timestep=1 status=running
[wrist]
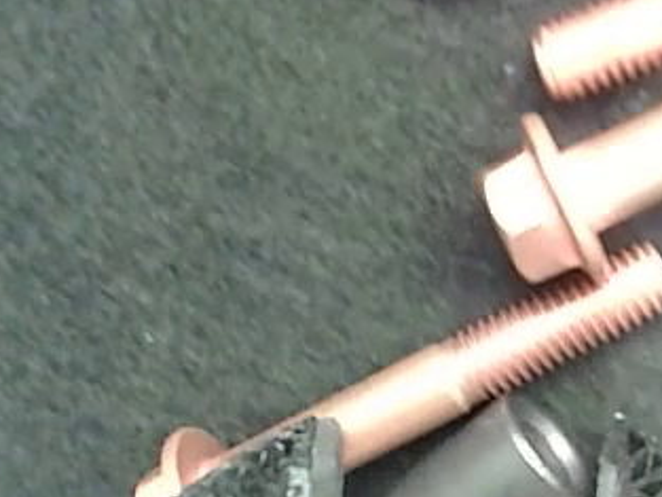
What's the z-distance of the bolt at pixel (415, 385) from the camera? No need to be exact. 0.13 m
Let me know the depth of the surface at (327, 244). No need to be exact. 0.13 m
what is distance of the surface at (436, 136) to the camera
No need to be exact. 0.12 m
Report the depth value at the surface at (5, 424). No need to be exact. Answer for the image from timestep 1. 0.15 m
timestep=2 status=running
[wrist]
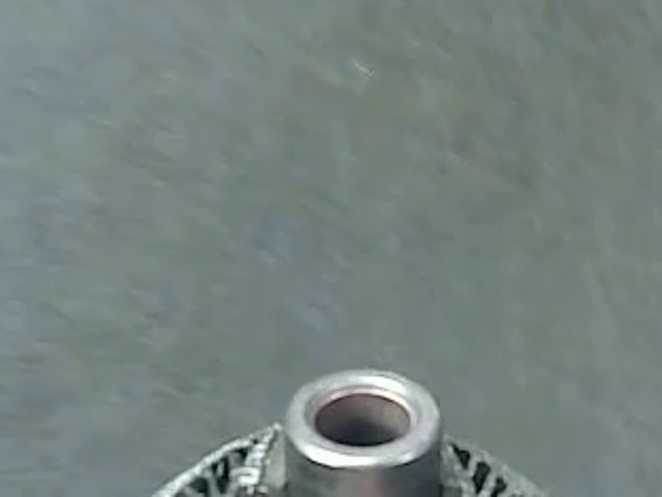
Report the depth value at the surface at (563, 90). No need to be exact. 0.22 m
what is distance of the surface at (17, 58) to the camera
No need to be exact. 0.19 m
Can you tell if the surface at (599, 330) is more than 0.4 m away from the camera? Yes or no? no
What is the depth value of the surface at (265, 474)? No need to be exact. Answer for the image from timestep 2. 0.12 m
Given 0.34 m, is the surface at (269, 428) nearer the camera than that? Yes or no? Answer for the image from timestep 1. yes
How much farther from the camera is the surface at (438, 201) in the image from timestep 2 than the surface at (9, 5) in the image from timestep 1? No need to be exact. 0.07 m
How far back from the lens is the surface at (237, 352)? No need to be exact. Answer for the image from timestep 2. 0.19 m
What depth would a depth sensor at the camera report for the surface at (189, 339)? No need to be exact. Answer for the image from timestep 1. 0.14 m
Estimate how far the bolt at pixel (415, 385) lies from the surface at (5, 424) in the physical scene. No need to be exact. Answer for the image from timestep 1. 0.07 m
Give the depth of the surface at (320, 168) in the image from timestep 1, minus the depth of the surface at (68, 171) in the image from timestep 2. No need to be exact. -0.06 m
